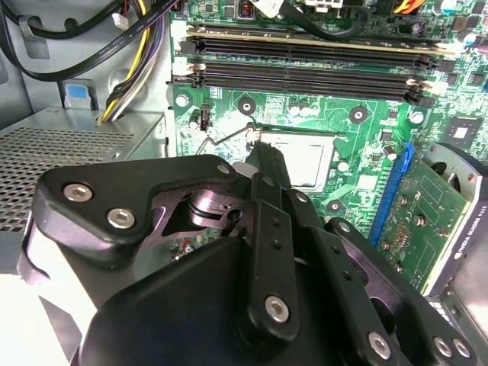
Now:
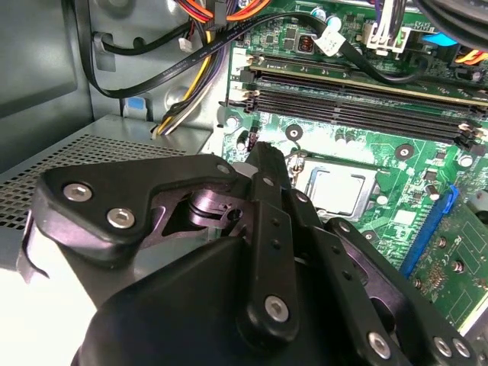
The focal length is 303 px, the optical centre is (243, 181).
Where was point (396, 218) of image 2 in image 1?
[359, 184]
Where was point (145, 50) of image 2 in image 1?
[79, 32]
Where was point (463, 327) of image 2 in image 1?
[431, 278]
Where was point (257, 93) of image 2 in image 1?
[203, 67]
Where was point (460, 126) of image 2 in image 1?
[407, 82]
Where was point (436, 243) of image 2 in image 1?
[399, 203]
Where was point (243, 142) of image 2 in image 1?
[195, 121]
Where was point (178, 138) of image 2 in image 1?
[126, 123]
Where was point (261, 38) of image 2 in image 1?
[199, 8]
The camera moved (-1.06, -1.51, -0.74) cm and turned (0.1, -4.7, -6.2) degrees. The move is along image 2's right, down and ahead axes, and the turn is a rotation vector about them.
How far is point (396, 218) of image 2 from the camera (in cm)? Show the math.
Match in image 1: (359, 184)
Lens distortion: small
With the camera's turn undone = (359, 184) rotated by (-0.1, 4.7, 6.2) degrees = (387, 199)
Disparity in y = 199 − 218 = -19 px
Pixels from centre = 199 − 181 = 18 px
Depth = (focal length × move down − pixels from centre × move ahead) / disparity = (303 × (-1.51) − 18 × (-0.74)) / (-19) = (-457.53 − (-13.32)) / (-19) = -444.21 / (-19) = 23.4 cm
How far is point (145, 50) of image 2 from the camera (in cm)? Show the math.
Match in image 1: (79, 32)
Lens distortion: small
With the camera's turn undone = (79, 32) rotated by (-0.1, 4.7, 6.2) degrees = (126, 23)
Disparity in y = 23 − 50 = -27 px
Pixels from centre = 23 − 181 = -158 px
Depth = (focal length × move down − pixels from centre × move ahead) / disparity = (303 × (-1.51) − (-158) × (-0.74)) / (-27) = (-457.53 − 116.92) / (-27) = -574.45 / (-27) = 21.3 cm
